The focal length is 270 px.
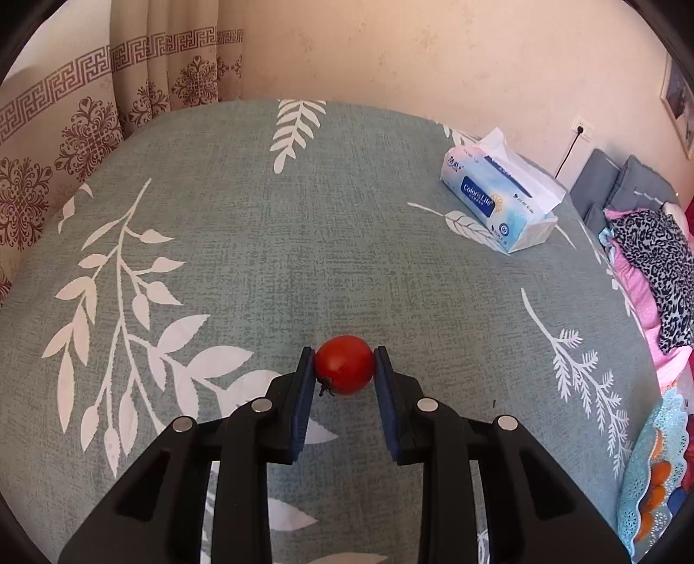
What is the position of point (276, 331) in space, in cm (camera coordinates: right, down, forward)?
(-3.9, 2.6, 14.9)

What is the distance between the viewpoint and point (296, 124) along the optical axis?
0.907 ft

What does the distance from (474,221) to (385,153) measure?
4.95 inches

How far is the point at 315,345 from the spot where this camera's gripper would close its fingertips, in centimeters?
2.4

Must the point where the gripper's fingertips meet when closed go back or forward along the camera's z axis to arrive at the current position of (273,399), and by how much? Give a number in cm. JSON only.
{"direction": "back", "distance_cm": 4.6}

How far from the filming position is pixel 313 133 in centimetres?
27.3

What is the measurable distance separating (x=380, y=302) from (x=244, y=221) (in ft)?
0.39

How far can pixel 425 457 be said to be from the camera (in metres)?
0.07

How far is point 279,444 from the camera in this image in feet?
0.21

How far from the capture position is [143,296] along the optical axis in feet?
0.46

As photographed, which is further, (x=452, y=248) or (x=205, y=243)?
(x=452, y=248)

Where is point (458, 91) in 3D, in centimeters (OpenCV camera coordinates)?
(43.0, -73.2, 73.6)

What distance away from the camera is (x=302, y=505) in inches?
3.83

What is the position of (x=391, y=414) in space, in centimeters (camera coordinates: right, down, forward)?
(1.5, 4.2, 7.9)

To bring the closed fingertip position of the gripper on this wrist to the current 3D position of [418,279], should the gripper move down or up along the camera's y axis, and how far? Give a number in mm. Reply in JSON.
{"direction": "up", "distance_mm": 40}

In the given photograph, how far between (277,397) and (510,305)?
0.19 m

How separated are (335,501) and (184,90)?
2.370 ft

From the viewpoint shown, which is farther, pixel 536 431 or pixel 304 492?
pixel 536 431

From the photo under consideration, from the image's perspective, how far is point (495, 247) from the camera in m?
0.23

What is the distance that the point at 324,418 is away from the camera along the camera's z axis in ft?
0.41

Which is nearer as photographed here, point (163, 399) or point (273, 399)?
point (273, 399)

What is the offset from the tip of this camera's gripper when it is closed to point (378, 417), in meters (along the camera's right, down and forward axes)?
(0.019, 0.036, 0.001)

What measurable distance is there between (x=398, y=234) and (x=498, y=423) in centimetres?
16.8

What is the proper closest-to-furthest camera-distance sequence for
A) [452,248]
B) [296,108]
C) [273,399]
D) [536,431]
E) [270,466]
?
[273,399], [270,466], [536,431], [452,248], [296,108]

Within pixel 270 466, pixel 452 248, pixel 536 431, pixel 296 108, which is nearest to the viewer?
pixel 270 466

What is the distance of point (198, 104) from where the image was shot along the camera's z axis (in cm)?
44.3
